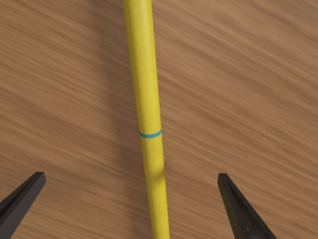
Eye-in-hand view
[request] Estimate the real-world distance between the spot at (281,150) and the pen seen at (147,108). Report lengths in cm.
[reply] 5.6 cm
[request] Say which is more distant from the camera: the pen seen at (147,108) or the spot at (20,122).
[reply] The spot at (20,122)
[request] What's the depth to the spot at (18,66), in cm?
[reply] 8.9 cm
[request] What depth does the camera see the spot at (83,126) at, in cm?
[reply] 9.9 cm
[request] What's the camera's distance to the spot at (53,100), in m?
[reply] 0.095 m
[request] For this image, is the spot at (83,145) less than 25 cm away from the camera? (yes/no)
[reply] Yes
